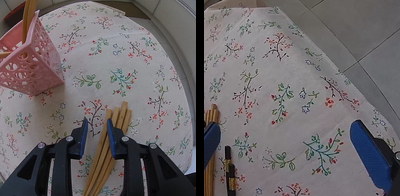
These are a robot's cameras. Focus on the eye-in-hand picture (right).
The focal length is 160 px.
**Going by depth from the camera, is the round table at pixel (278, 52) the nearer one relative to pixel (272, 192)? (yes/no)**
No.

**distance camera pixel (382, 129)
A rough figure will do. Say it as you would aloud.**
Seventeen centimetres.

**Along the viewing direction, how far away is pixel (292, 132)? A rough figure will do. Say it as you would aloud.**
Nineteen centimetres.

**What's the depth of pixel (330, 28) in this frame? A rough figure will do. Say it as you would aloud.**
Fifty-one centimetres.

**How much distance separates the camera from pixel (308, 105)? A rough figure will do. Say it as you would aloud.**
Nineteen centimetres.

**What's the difference between how far pixel (357, 32) is and how far pixel (218, 87) is from the camera? A rough figure will do. Say it as you would aloud.**
Twenty-one centimetres.

**Work out how far the round table at pixel (278, 52) is from pixel (292, 132). A rough figure will do. Say it as you would aloud.**
Twelve centimetres.

**Tell me how far it is between pixel (272, 192) and pixel (218, 87). A rough figure will do. Say it as you would aloud.**
Twenty centimetres.

